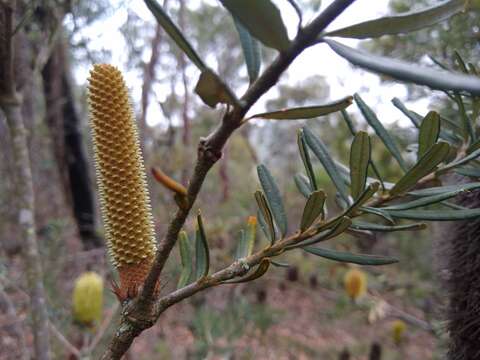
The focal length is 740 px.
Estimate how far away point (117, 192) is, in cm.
33.5
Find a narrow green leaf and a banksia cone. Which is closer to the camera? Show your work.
Narrow green leaf: pixel (306, 111), depth ≈ 30.4 cm
Banksia cone: pixel (120, 180), depth ≈ 33.4 cm
Compare the depths: 30.4 < 33.4
Answer: narrow green leaf
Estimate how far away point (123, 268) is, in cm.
34.0
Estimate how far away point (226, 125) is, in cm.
29.5
